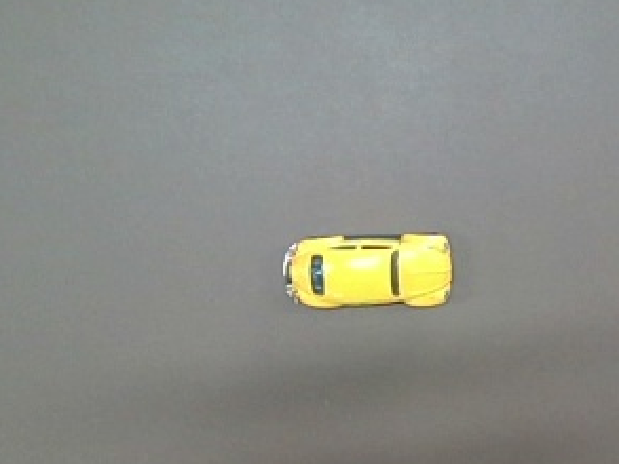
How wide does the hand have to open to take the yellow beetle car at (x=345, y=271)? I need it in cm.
around 4.6 centimetres
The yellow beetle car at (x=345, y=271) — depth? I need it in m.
around 0.522 metres
